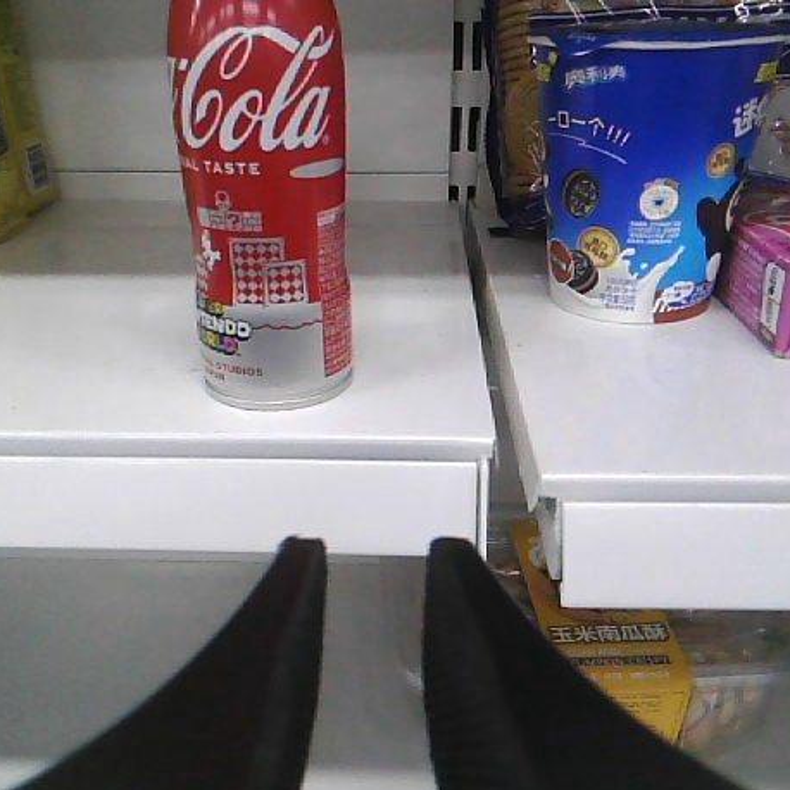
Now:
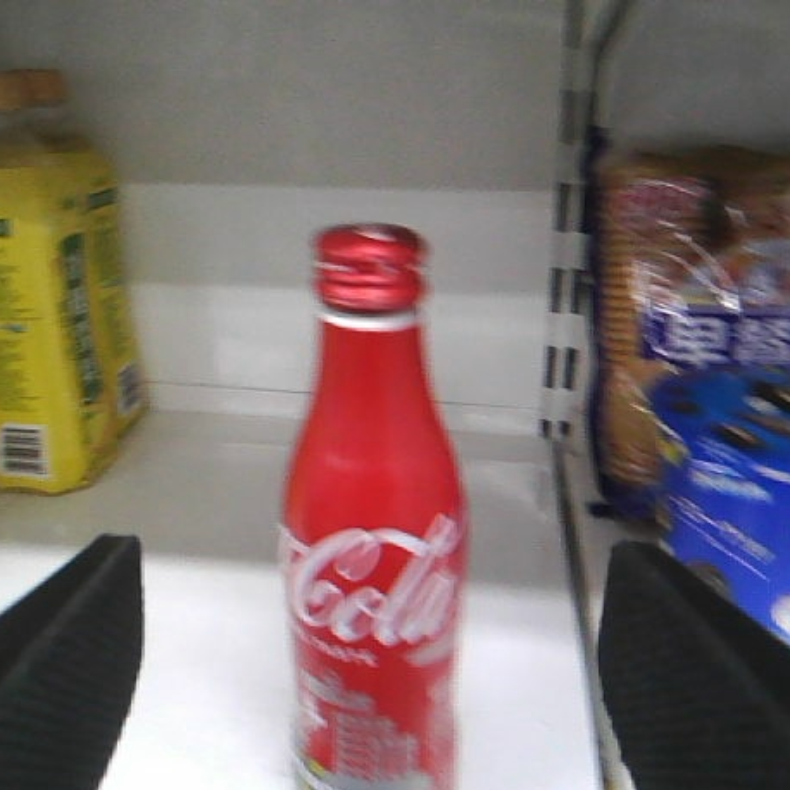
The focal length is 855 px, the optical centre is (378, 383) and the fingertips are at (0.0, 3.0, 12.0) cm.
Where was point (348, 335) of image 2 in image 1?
out of view
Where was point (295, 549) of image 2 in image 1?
[178, 69]
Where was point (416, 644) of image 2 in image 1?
[298, 153]
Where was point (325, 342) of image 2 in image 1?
out of view
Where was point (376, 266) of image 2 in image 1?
out of view
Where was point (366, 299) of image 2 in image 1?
out of view
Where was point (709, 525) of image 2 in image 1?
[578, 126]
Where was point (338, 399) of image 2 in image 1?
out of view
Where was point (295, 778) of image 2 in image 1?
[201, 342]
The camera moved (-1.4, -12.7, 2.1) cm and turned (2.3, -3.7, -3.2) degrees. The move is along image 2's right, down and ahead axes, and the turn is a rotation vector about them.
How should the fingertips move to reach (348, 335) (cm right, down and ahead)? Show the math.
Same point in image 1: out of view, so can't triangulate
Depth by eye: about 20.7 cm
Right of the camera = (x - centre x) * depth / focal length = (348 - 378) * 20.7 / 855 = -0.7 cm
Down from the camera = (y - centre y) * depth / focal length = (335 - 383) * 20.7 / 855 = -1.2 cm
Offset = (right, down, depth) - fingertips = (-0.7, -1.2, 20.7) - (0.0, 3.0, 12.0) = (-0.7, -4.2, 8.7) cm
Is that point where the fingertips would close? no
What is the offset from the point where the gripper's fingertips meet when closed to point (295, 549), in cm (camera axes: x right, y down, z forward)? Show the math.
Same point in image 1: (178, 69)
Lens distortion: small
With the camera's turn undone = (178, 69) rotated by (-2.3, 3.7, 3.2) degrees = (254, 102)
Shift in y = 102 - 549 = -447 px
Pixels from centre = 102 - 383 = -281 px
Depth = (focal length * move down - pixels from centre * move ahead) / shift = (855 * (-12.7) - (-281) * 2.1) / (-447) = (-10858.5 - (-590.1)) / (-447) = -10268.4 / (-447) = 23.0 cm
Right of the camera = (x - centre x) * depth / focal length = (295 - 378) * 23.0 / 855 = -2.2 cm
Down from the camera = (y - centre y) * depth / focal length = (549 - 383) * 23.0 / 855 = 4.5 cm
Offset = (right, down, depth) - fingertips = (-2.2, 4.5, 23.0) - (0.0, 3.0, 12.0) = (-2.2, 1.5, 11.0) cm
Is that point where the fingertips would close? no
